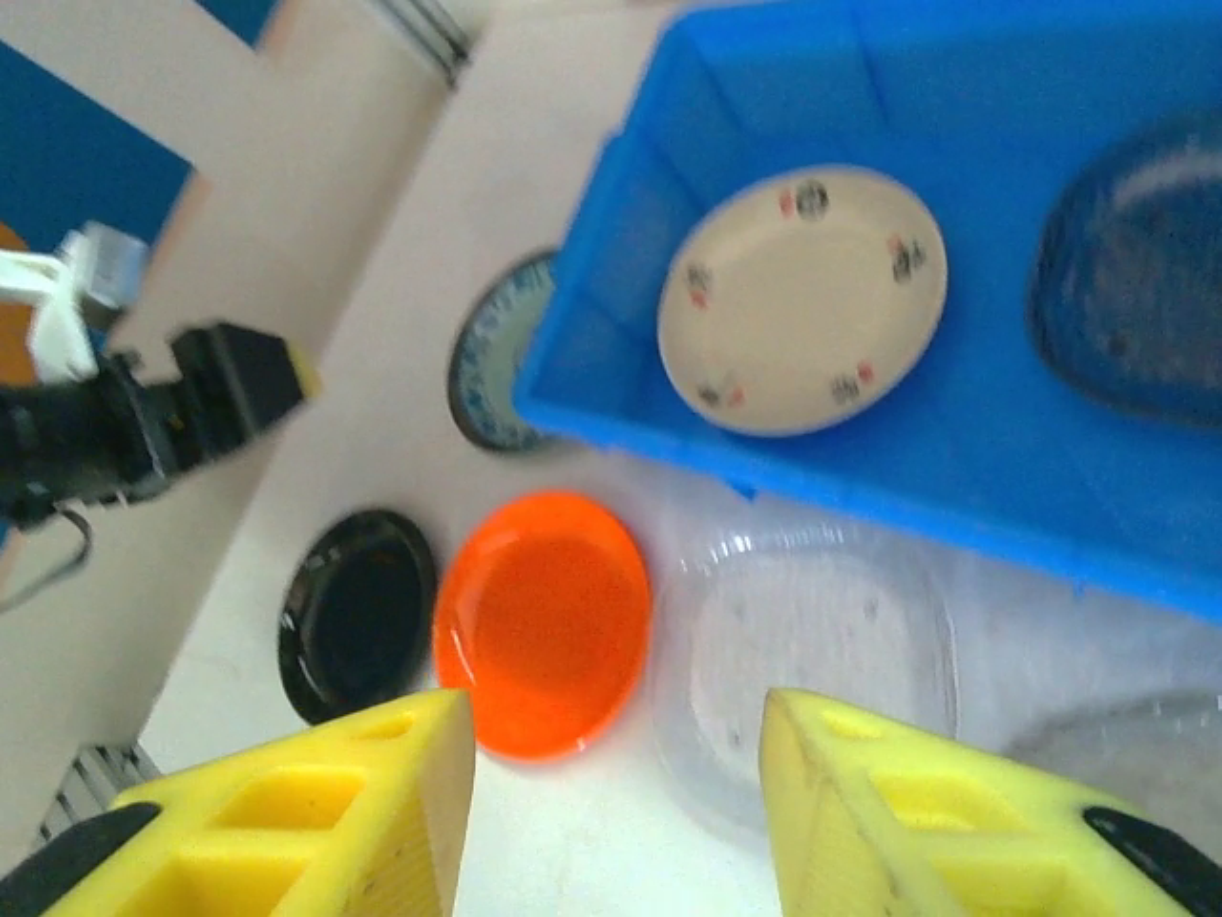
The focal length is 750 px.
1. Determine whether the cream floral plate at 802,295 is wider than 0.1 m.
yes
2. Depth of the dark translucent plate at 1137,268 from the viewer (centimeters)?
32.6 cm
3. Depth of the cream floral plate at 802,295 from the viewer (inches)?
15.8 in
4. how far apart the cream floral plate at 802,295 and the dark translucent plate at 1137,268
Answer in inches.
5.9 in
